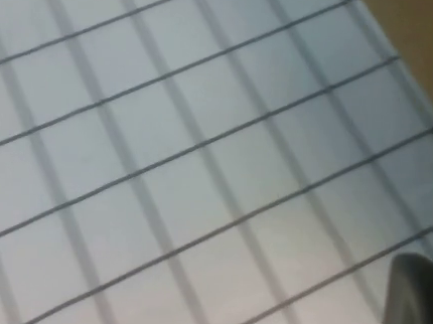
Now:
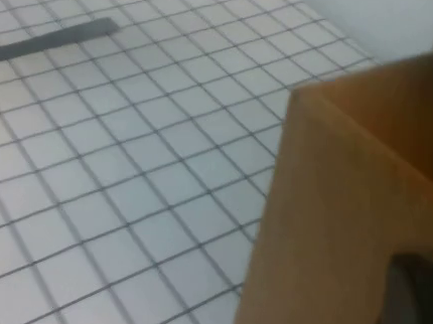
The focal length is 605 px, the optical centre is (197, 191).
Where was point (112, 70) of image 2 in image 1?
out of view
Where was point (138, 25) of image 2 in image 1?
out of view
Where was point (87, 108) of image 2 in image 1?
out of view
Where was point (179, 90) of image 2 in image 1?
out of view
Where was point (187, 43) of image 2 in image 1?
out of view
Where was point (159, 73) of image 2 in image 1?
out of view
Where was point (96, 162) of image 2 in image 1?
out of view
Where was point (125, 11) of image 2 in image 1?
out of view
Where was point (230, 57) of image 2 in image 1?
out of view
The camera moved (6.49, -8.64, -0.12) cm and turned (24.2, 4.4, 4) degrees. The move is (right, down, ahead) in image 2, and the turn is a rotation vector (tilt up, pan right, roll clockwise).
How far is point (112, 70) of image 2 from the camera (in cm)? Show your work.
In image 1: out of view, so can't triangulate
Estimated depth ≈ 66.9 cm
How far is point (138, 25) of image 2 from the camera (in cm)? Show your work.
In image 1: out of view, so can't triangulate
Estimated depth ≈ 74.7 cm
